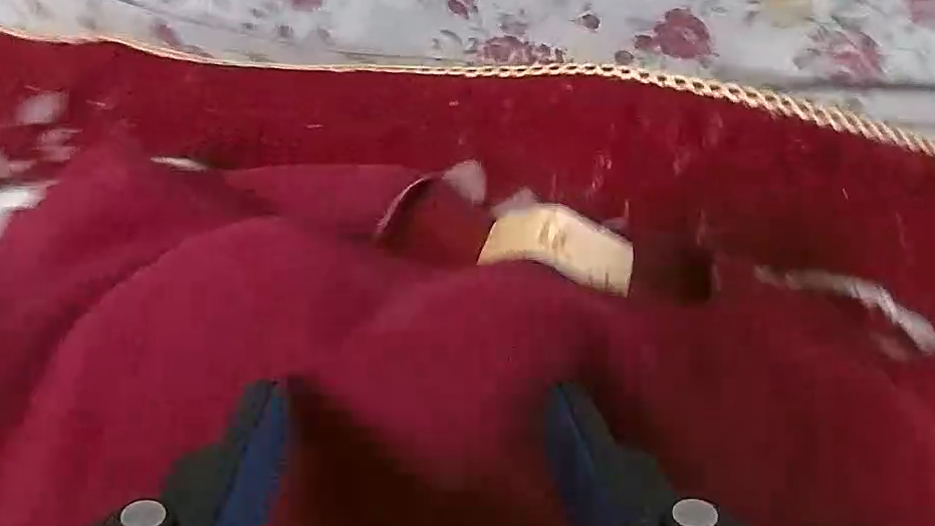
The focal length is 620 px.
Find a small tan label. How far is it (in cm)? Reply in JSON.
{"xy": [552, 235], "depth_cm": 18.1}
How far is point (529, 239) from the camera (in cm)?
18.3
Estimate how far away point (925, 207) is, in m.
0.185
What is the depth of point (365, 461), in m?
0.119
